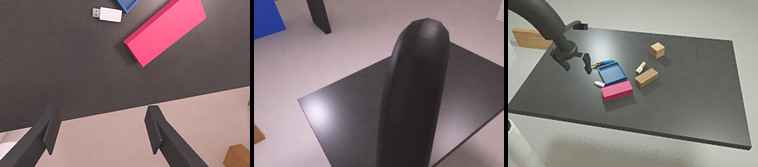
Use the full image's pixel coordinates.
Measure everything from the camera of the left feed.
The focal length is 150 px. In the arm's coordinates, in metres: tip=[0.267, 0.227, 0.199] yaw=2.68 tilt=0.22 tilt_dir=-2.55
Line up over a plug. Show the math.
Plug: at (107, 14)
Going straight down, the gripper lands at: (94, 65)
Offset right in the picture ≈ 0.022 m
Offset up in the picture ≈ 0.086 m
Picture right, in the arm's axes = (cos(yaw), sin(yaw)) = (cos(2.68), sin(2.68)) = (-0.895, 0.445)
Picture up, in the arm's axes = (-sin(yaw), cos(yaw)) = (-0.445, -0.895)
Move = offset right * picture right + offset up * picture up = 0.022 * (-0.895, 0.445) + 0.086 * (-0.445, -0.895) = (-0.058, -0.067) m
Target = tip + move = (0.267, 0.227) + (-0.058, -0.067) = (0.209, 0.160) m
Length of the move = sqrt((-0.058)^2 + (-0.067)^2) = 0.089 m
Lined up before the move (within 0.02 m)? 0.089 >= 0.02, so no
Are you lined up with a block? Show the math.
Block: at (166, 27)
Going straight down, the gripper lands at: (94, 65)
Offset right in the picture ≈ 0.116 m
Offset up in the picture ≈ 0.071 m
Picture right, in the arm's axes = (cos(yaw), sin(yaw)) = (cos(2.68), sin(2.68)) = (-0.895, 0.445)
Picture up, in the arm's axes = (-sin(yaw), cos(yaw)) = (-0.445, -0.895)
Move = offset right * picture right + offset up * picture up = 0.116 * (-0.895, 0.445) + 0.071 * (-0.445, -0.895) = (-0.135, -0.012) m
Target = tip + move = (0.267, 0.227) + (-0.135, -0.012) = (0.132, 0.215) m
Length of the move = sqrt((-0.135)^2 + (-0.012)^2) = 0.136 m
Lined up (within 0.02 m)? 0.136 >= 0.02, so no
